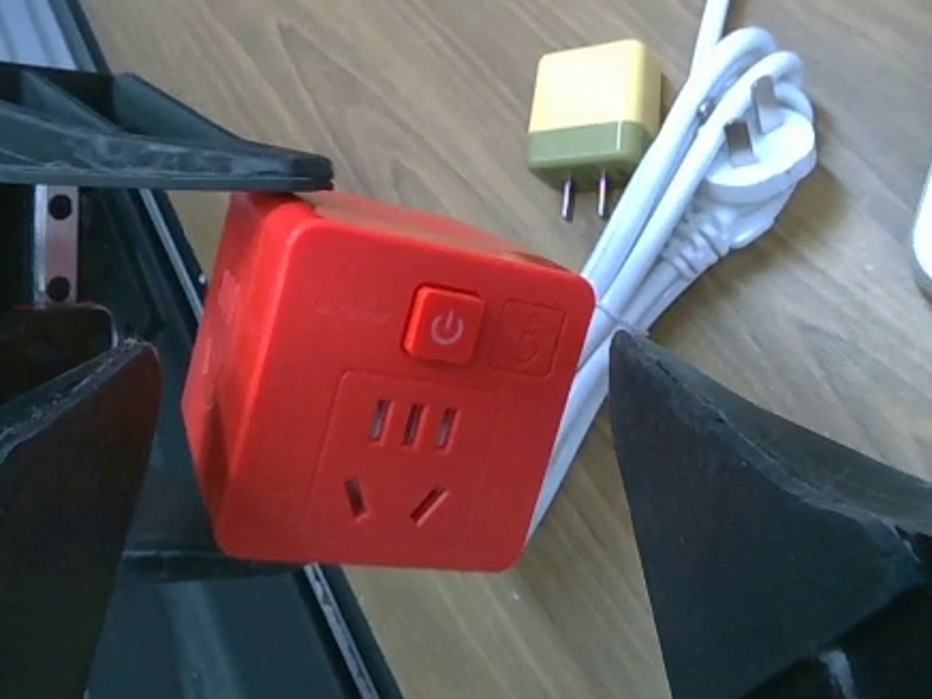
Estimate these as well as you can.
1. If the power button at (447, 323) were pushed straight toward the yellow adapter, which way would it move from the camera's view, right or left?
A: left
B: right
B
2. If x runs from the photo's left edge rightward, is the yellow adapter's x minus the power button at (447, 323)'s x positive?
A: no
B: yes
B
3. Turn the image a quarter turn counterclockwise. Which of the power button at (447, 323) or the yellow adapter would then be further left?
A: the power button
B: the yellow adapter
B
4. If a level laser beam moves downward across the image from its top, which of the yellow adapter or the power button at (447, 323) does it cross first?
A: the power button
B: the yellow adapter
B
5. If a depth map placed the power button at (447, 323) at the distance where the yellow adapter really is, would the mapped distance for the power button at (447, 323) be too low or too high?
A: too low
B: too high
B
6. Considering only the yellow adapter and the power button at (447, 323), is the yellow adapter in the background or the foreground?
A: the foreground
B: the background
B
